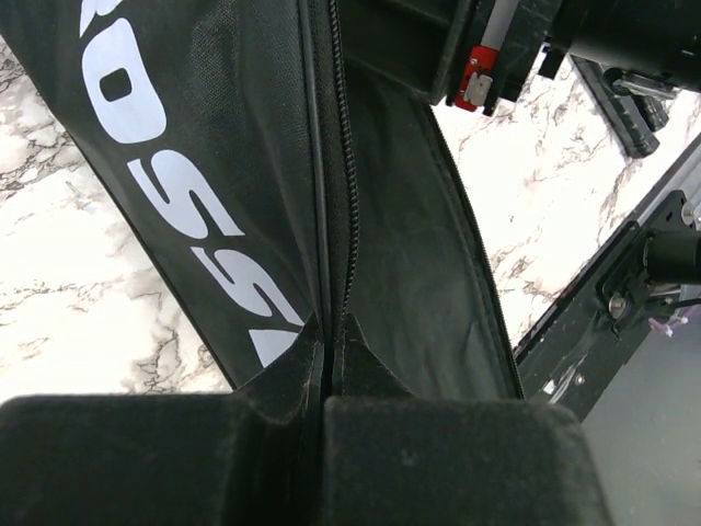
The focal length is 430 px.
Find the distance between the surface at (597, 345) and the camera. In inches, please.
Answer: 19.1 in
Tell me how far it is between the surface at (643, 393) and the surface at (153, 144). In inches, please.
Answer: 23.9 in
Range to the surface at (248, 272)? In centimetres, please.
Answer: 19.1 cm
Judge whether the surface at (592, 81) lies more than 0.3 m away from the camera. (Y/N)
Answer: Y
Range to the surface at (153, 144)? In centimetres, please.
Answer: 18.5 cm
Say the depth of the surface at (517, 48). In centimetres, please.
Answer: 12.3 cm
